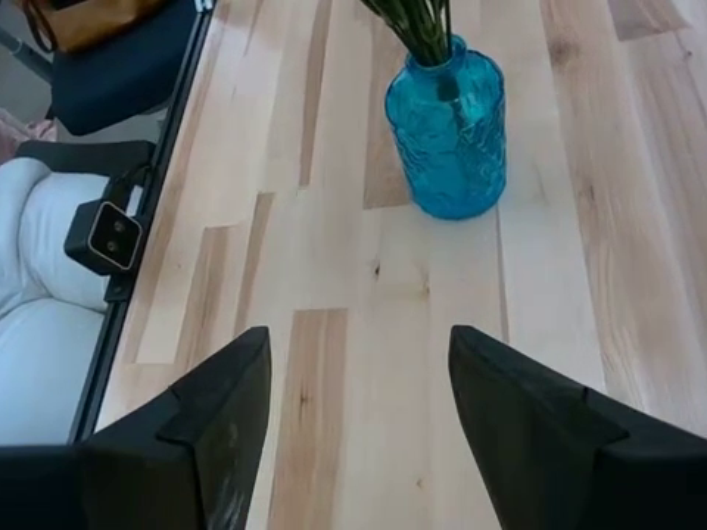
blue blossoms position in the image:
no blue blossoms visible
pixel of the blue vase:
(449,109)
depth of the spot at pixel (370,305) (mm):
309
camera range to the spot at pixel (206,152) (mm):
425
